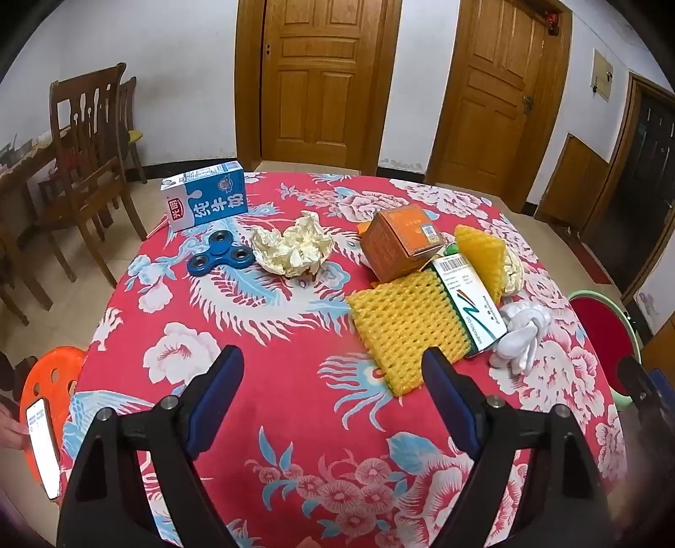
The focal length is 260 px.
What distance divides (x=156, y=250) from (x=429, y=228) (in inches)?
11.82

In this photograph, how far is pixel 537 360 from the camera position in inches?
7.53

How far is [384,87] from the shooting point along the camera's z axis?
1.253 meters

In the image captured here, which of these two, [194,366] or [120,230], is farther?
[120,230]

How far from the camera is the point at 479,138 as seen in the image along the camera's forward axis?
160.3cm

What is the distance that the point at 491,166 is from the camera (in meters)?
1.764

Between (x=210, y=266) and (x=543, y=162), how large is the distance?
7.771ft

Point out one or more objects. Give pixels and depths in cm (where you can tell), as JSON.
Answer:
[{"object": "blue milk carton", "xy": [205, 200], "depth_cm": 28.5}, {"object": "orange stool", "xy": [51, 380]}, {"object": "blue fidget spinner", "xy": [222, 255], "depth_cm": 25.0}, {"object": "orange box", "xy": [401, 243], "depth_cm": 18.1}, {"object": "crumpled cream paper", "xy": [293, 249], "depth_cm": 22.6}, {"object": "red flowered tablecloth", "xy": [295, 401], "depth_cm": 16.5}]

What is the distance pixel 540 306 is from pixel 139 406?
362 mm

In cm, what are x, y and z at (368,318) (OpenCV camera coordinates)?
(2.5, 2.9, 18.9)

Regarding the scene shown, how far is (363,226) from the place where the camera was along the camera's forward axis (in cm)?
29.6

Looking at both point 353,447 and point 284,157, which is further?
point 284,157

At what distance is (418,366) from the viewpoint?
170 mm

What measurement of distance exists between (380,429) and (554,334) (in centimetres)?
23.4

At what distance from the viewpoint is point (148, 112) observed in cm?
125.4

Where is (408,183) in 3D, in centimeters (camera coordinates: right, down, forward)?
(13.7, -17.6, 44.1)

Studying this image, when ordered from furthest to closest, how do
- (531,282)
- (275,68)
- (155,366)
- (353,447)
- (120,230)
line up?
(275,68) > (120,230) > (531,282) > (155,366) > (353,447)

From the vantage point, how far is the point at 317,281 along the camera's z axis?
0.247m
